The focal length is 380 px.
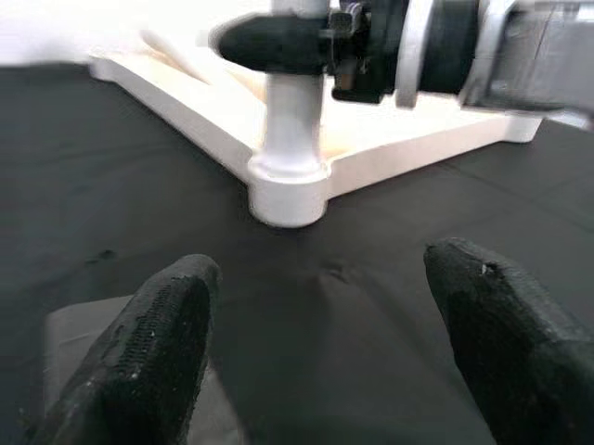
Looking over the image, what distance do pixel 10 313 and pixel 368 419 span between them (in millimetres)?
187

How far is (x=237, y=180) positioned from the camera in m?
0.33

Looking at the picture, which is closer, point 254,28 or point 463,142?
point 254,28

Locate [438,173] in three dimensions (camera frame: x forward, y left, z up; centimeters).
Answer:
(38.4, -14.2, 5.0)

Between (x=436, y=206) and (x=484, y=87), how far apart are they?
16.5cm

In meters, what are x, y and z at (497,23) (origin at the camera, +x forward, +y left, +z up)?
(0.162, -0.086, 0.086)

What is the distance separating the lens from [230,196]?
308mm

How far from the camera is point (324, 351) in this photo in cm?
19.2

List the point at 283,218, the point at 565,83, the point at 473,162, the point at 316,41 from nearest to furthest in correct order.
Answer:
the point at 565,83 < the point at 316,41 < the point at 283,218 < the point at 473,162

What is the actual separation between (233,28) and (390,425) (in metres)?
0.22

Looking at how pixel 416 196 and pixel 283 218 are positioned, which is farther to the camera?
pixel 416 196

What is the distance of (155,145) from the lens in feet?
1.24

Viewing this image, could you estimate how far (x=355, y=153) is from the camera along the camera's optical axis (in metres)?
0.30

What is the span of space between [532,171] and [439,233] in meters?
0.20

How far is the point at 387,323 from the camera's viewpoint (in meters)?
0.21

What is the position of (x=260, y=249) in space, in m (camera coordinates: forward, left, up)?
(0.258, 0.027, -0.019)

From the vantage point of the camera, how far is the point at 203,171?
33.9 cm

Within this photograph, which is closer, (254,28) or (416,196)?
(254,28)

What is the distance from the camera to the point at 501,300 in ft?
0.22

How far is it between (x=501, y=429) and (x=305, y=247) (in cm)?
19.8

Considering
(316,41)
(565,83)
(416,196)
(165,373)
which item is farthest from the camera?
(416,196)

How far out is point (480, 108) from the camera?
0.613ft

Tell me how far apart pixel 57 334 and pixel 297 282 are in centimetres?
13.0
